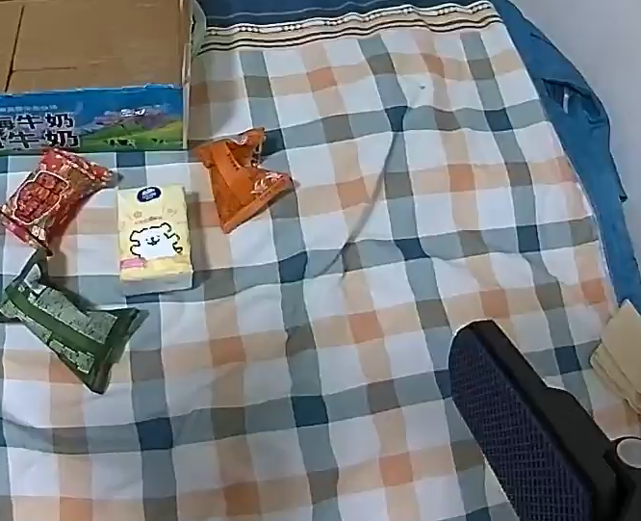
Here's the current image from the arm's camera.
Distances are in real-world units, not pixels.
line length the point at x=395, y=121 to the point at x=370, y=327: 218 mm
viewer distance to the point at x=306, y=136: 602 mm
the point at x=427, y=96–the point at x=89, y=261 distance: 399 mm
